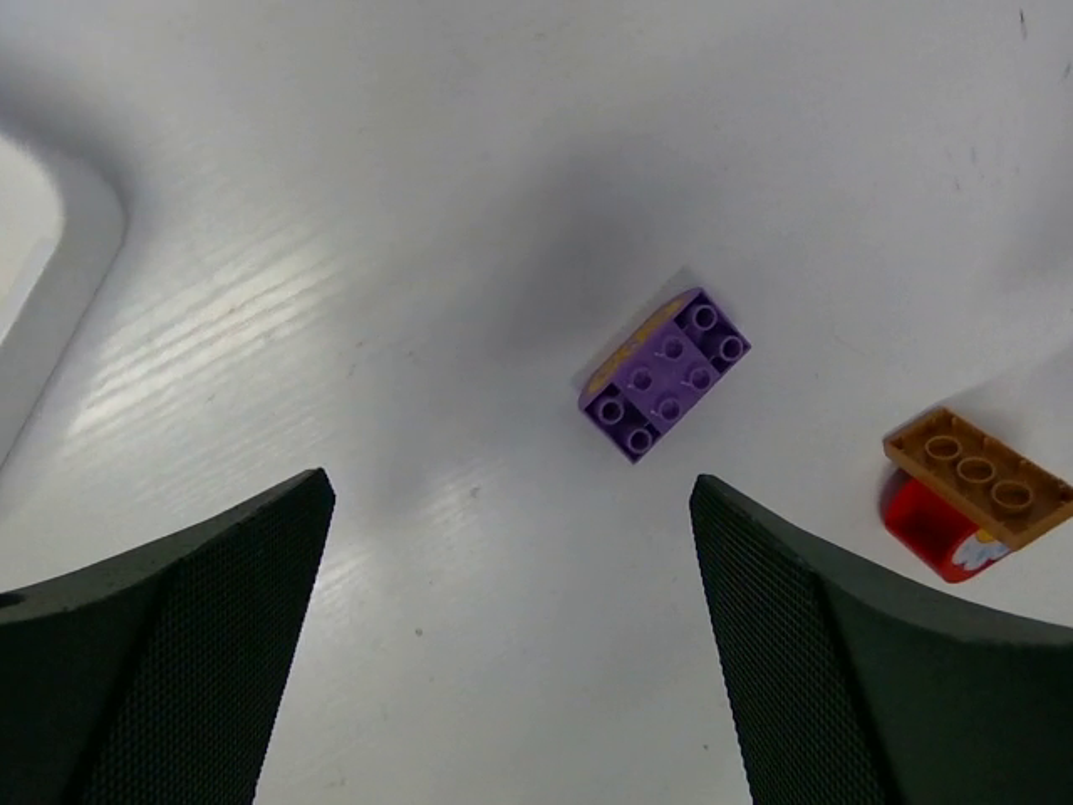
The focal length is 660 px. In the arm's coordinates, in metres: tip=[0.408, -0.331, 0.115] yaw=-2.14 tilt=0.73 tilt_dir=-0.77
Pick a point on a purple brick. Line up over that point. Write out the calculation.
Purple brick: at (679, 353)
Where the gripper would land: (475, 408)
Error right in the image: about 0.071 m
Error up in the image: about 0.022 m
Image right, in the arm's axes = (cos(yaw), sin(yaw)) = (cos(-2.14), sin(-2.14)) = (-0.539, -0.842)
Image up, in the arm's axes = (-sin(yaw), cos(yaw)) = (0.842, -0.539)
Move = error right * image right + error up * image up = 0.071 * (-0.539, -0.842) + 0.022 * (0.842, -0.539) = (-0.020, -0.072) m
Goal = tip + move = (0.408, -0.331) + (-0.020, -0.072) = (0.388, -0.403) m
Distance to move = sqrt((-0.020)^2 + (-0.072)^2) = 0.075 m
Lined up already (within 0.02 m)? 0.075 >= 0.02, so no
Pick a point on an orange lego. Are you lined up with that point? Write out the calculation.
Orange lego: at (984, 478)
Where the gripper would land: (475, 408)
Error right in the image: about 0.194 m
Error up in the image: about -0.027 m
Image right, in the arm's axes = (cos(yaw), sin(yaw)) = (cos(-2.14), sin(-2.14)) = (-0.539, -0.842)
Image up, in the arm's axes = (-sin(yaw), cos(yaw)) = (0.842, -0.539)
Move = error right * image right + error up * image up = 0.194 * (-0.539, -0.842) + (-0.027) * (0.842, -0.539) = (-0.127, -0.149) m
Goal = tip + move = (0.408, -0.331) + (-0.127, -0.149) = (0.281, -0.480) m
Distance to move = sqrt((-0.127)^2 + (-0.149)^2) = 0.196 m
Lined up (within 0.02 m)? 0.196 >= 0.02, so no
